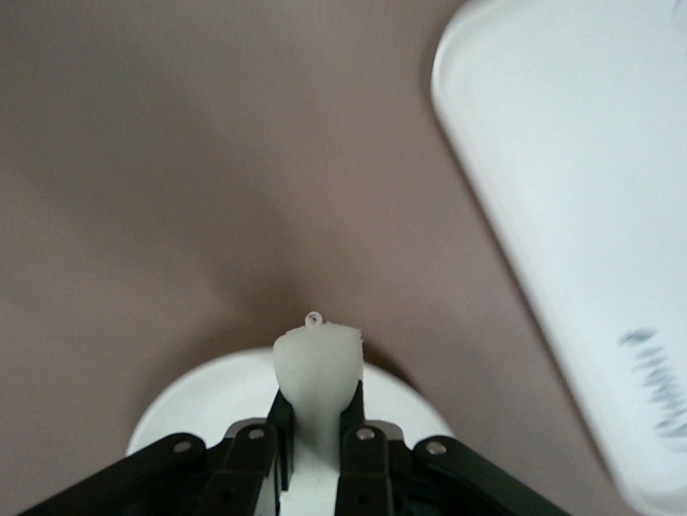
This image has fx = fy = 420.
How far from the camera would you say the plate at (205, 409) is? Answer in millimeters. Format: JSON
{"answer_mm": 235}
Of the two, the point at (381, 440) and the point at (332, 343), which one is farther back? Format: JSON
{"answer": "point at (332, 343)"}
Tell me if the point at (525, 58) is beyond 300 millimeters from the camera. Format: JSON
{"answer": false}
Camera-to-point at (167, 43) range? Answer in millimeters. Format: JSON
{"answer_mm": 207}
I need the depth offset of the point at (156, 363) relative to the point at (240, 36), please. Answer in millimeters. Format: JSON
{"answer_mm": 39}
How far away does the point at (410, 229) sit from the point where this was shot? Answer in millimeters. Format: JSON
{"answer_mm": 221}
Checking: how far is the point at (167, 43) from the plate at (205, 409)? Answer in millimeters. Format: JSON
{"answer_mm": 195}
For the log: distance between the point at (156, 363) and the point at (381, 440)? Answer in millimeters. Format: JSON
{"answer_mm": 177}
